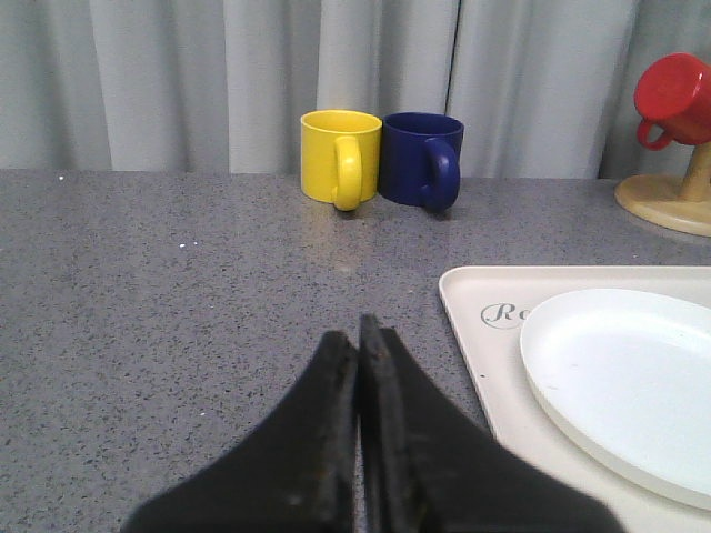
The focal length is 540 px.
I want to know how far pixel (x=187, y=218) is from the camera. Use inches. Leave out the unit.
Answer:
21.5
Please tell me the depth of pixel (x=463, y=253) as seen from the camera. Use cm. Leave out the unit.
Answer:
50.4
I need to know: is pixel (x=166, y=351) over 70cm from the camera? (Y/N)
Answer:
N
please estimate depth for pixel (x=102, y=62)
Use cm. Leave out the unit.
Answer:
59.7
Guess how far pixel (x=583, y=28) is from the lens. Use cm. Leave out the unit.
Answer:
60.1
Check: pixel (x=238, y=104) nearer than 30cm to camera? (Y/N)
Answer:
N
